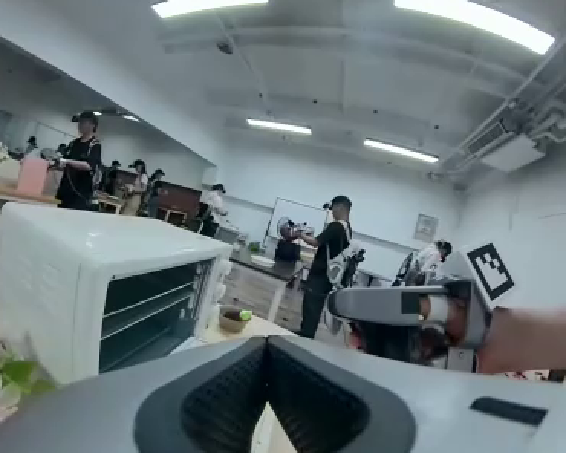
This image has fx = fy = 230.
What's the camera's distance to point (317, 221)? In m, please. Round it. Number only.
4.8
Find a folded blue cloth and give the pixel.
Not found.
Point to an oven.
(103, 280)
